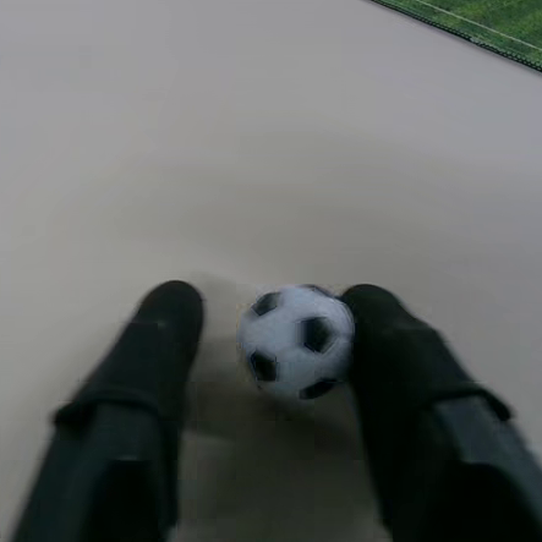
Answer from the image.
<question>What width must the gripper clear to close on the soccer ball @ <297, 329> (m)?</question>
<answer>Around 0.02 m</answer>
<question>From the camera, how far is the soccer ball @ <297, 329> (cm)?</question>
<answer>Around 9 cm</answer>
